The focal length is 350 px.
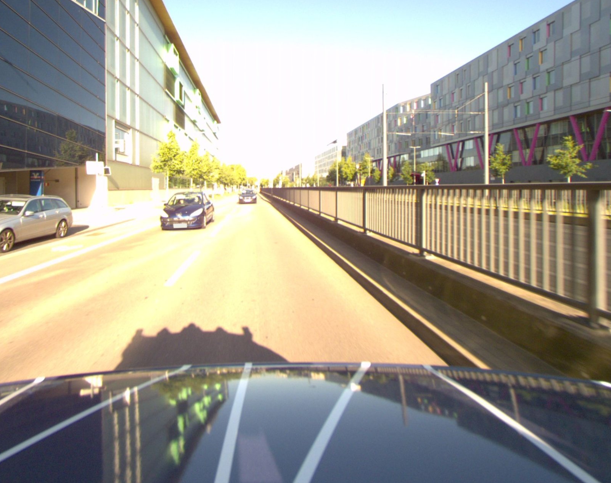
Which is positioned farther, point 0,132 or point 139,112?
point 139,112

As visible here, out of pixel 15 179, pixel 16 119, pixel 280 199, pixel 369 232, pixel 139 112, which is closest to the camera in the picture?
pixel 369 232

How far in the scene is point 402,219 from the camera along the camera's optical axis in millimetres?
5854

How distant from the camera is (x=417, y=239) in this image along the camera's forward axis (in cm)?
535

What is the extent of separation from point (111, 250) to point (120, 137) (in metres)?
27.0

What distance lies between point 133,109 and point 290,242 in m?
27.9

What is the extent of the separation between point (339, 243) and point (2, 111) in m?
16.4

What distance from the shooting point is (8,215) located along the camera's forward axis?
9462 millimetres

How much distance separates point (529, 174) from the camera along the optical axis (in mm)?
64243

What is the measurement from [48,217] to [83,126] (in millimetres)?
14531

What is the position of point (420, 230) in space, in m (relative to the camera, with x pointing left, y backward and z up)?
(-1.54, -5.24, 0.19)

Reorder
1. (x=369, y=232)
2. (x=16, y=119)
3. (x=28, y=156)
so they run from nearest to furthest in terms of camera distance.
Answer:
(x=369, y=232)
(x=16, y=119)
(x=28, y=156)

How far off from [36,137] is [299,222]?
48.0ft

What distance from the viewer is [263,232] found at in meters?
12.7

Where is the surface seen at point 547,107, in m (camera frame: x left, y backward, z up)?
(-37.60, -59.87, 21.82)

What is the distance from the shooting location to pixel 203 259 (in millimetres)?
8161

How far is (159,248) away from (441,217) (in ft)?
25.0

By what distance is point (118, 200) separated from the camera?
27.2 metres

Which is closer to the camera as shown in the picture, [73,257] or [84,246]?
[73,257]

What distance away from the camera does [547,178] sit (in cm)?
6080

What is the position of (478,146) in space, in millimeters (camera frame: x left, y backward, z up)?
(-34556, -75942, 19875)

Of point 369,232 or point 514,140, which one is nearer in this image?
point 369,232

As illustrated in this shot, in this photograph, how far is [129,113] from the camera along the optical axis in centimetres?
2889
